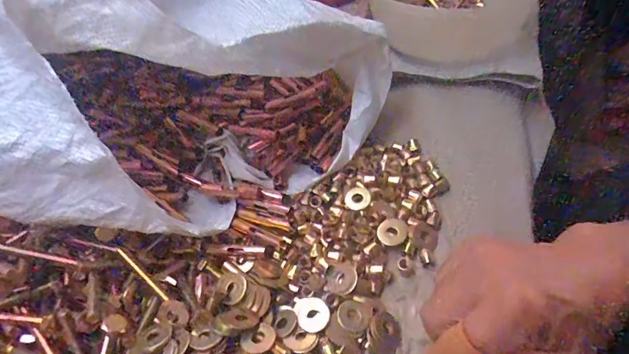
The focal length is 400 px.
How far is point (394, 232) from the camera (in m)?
0.291
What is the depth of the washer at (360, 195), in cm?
31.5
